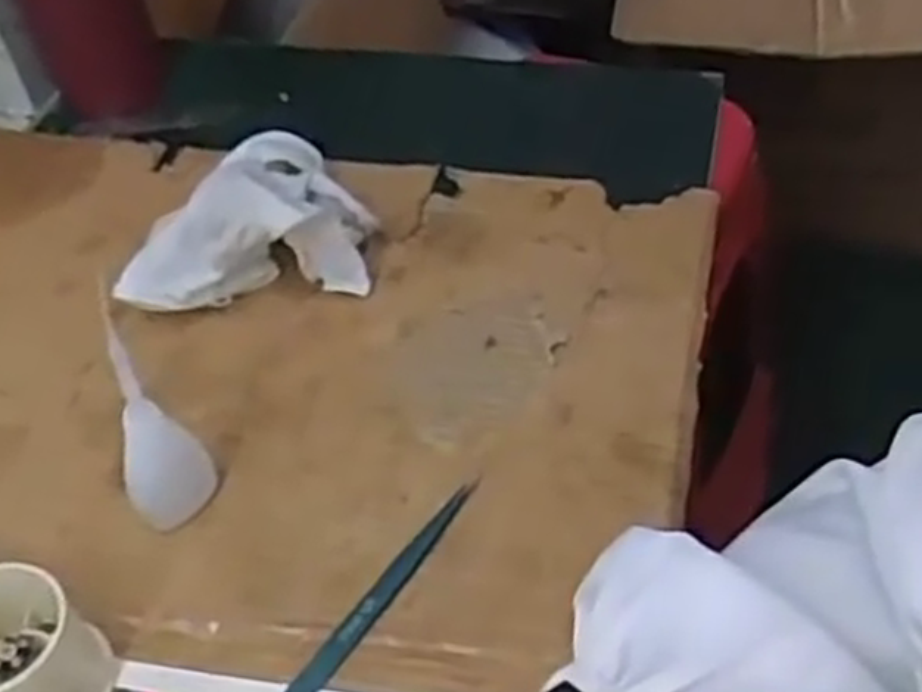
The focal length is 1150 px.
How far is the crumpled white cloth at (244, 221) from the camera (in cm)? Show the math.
Endpoints: (113, 289), (368, 268)
Actual span: about 12.6 cm
Apparent span = sqrt((368 - 113)^2 + (289 - 268)^2) = 256 px
Depth = focal length * actual span / apparent span = 1150 * 12.6 / 256 = 56.6 cm
